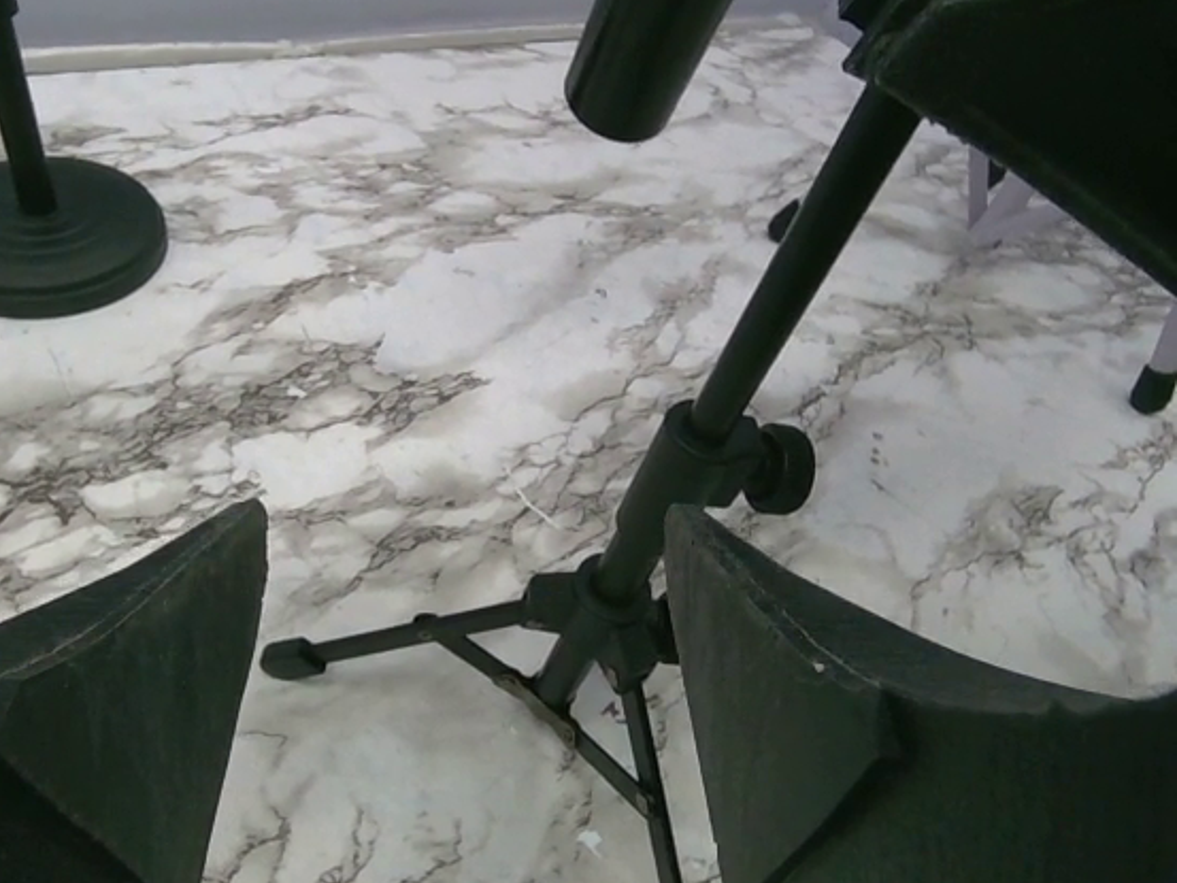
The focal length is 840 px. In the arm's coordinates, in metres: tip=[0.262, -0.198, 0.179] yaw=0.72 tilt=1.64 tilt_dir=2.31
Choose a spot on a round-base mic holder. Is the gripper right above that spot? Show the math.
Round-base mic holder: pixel (1, 260)
Going straight down, the gripper lands at: (385, 829)
Offset right in the image ≈ -0.200 m
Offset up in the image ≈ 0.224 m
Image right, in the arm's axes = (cos(yaw), sin(yaw)) = (cos(0.72), sin(0.72)) = (0.752, 0.659)
Image up, in the arm's axes = (-sin(yaw), cos(yaw)) = (-0.659, 0.752)
Move = offset right · image right + offset up · image up = -0.200 · (0.752, 0.659) + 0.224 · (-0.659, 0.752) = (-0.298, 0.037) m
New position = tip + move = (0.262, -0.198) + (-0.298, 0.037) = (-0.036, -0.161) m
Length of the move = √((-0.298)² + 0.037²) = 0.300 m
Lined up (within 0.02 m)? 0.300 ≥ 0.02, so no
